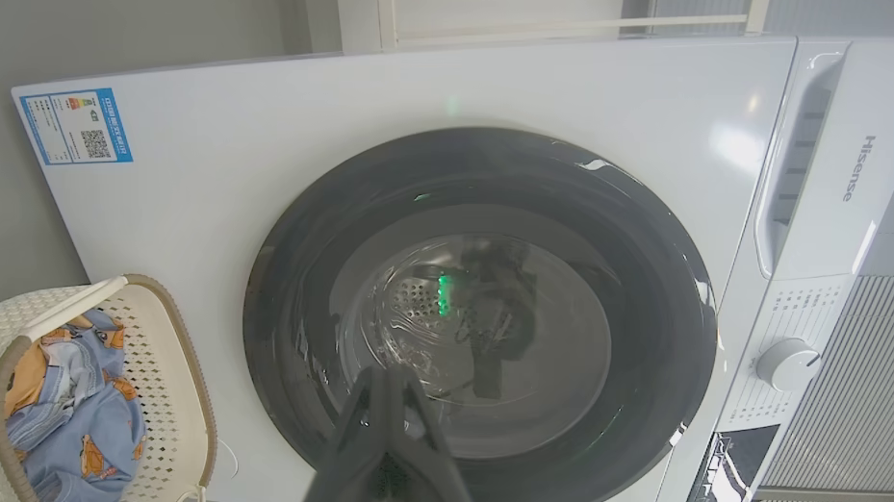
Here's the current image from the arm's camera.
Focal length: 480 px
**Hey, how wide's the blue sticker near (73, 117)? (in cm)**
About 6.6 centimetres.

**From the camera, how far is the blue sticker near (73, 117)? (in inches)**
About 17.7 inches.

